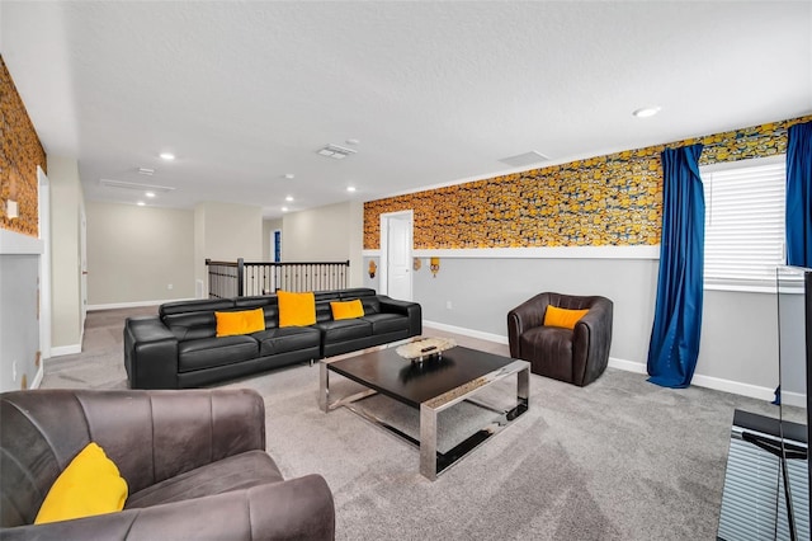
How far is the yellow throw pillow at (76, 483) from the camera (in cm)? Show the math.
Edge pixels: (45, 497), (128, 497)
Physical size ≈ 24.2 cm
Size in the image = 128 - 45 = 83 px
Focal length ≈ 350 px
Depth = focal length · physical size / size in the image = 350 · 24.2 / 83 = 102.0 cm
